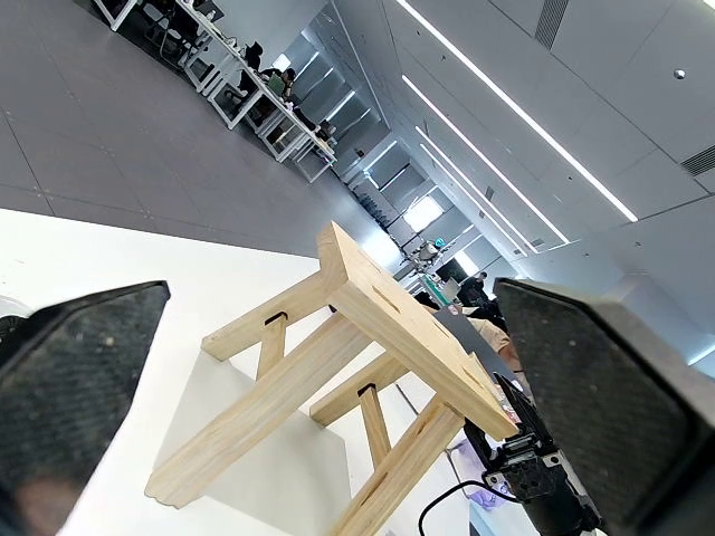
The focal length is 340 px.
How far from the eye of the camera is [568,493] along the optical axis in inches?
13.93

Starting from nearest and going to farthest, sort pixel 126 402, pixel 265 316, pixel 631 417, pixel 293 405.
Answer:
pixel 631 417 → pixel 126 402 → pixel 293 405 → pixel 265 316

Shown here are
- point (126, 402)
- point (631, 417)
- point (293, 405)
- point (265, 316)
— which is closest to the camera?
point (631, 417)

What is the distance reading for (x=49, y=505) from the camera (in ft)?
0.21

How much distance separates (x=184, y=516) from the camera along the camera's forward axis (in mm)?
258

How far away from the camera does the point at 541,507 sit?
36.0 centimetres

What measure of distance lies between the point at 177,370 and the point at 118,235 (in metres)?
0.18

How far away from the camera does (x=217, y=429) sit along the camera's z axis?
9.83 inches

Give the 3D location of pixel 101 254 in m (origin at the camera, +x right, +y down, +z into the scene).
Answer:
(-0.263, -0.026, 0.357)

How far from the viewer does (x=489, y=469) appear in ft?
1.09

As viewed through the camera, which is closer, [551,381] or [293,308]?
[551,381]

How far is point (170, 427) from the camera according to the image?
292mm

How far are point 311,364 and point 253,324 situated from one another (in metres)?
0.14

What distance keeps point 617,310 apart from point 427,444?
0.27m

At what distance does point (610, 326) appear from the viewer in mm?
64

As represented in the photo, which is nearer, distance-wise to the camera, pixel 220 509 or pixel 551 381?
pixel 551 381

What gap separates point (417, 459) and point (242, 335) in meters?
0.21

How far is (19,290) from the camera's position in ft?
0.90

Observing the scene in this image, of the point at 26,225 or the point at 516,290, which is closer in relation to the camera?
the point at 516,290

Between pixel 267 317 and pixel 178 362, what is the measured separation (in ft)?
0.33

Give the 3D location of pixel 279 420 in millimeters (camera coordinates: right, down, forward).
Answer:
(-55, 108, 258)

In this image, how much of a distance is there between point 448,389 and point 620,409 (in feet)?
0.71

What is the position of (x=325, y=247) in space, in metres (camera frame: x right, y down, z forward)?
(-0.022, -0.027, 0.285)
